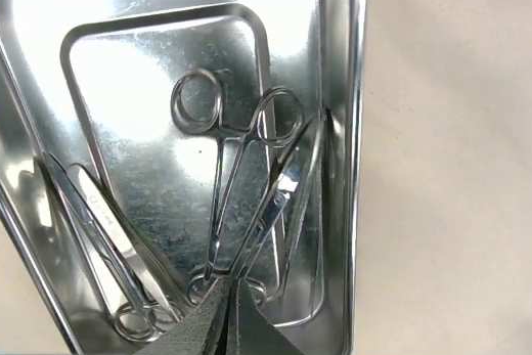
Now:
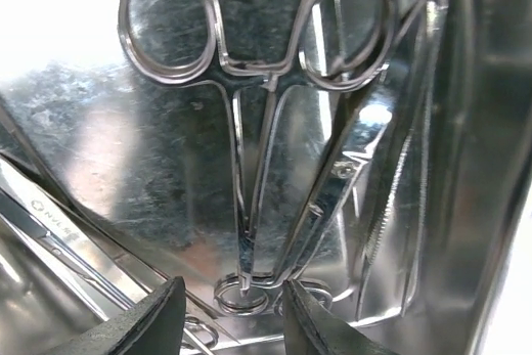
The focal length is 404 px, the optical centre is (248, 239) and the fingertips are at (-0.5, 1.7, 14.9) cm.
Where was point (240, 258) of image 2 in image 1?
[209, 253]
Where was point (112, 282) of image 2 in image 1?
[124, 263]
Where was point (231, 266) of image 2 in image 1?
[203, 260]
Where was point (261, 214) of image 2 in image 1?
[226, 222]
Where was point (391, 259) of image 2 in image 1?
[306, 268]
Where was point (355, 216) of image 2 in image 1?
[282, 232]
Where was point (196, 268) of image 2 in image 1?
[181, 259]
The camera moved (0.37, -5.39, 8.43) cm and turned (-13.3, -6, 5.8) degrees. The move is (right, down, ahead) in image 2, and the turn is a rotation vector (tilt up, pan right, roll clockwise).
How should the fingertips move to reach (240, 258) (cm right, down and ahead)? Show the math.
Same point in image 1: (209, 253)
Lens distortion: small
With the camera's turn undone = (209, 253) rotated by (13.3, 6, -5.8) degrees = (248, 160)
Disparity in y = 160 - 258 = -98 px
Pixels from centre = 160 - 239 = -79 px
Depth = (focal length * move down - pixels from centre * move ahead) / disparity = (404 * (-5.39) - (-79) * 8.43) / (-98) = (-2177.56 - (-665.97)) / (-98) = -1511.59 / (-98) = 15.4 cm
Right of the camera = (x - centre x) * depth / focal length = (240 - 248) * 15.4 / 404 = -0.3 cm
Down from the camera = (y - centre y) * depth / focal length = (258 - 239) * 15.4 / 404 = 0.7 cm
Offset = (right, down, depth) - fingertips = (-0.3, 0.7, 15.4) - (-0.5, 1.7, 14.9) = (0.2, -1.0, 0.5) cm
Is that point where the fingertips would close? maybe
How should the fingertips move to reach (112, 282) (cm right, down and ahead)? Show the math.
Same point in image 1: (124, 263)
Lens distortion: small
With the camera's turn undone = (124, 263) rotated by (13.3, 6, -5.8) degrees = (166, 179)
Disparity in y = 179 - 282 = -103 px
Pixels from centre = 179 - 239 = -60 px
Depth = (focal length * move down - pixels from centre * move ahead) / disparity = (404 * (-5.39) - (-60) * 8.43) / (-103) = (-2177.56 - (-505.8)) / (-103) = -1671.76 / (-103) = 16.2 cm
Right of the camera = (x - centre x) * depth / focal length = (112 - 248) * 16.2 / 404 = -5.5 cm
Down from the camera = (y - centre y) * depth / focal length = (282 - 239) * 16.2 / 404 = 1.7 cm
Offset = (right, down, depth) - fingertips = (-5.5, 1.7, 16.2) - (-0.5, 1.7, 14.9) = (-5.0, 0.0, 1.3) cm
Is that point where the fingertips would close? no
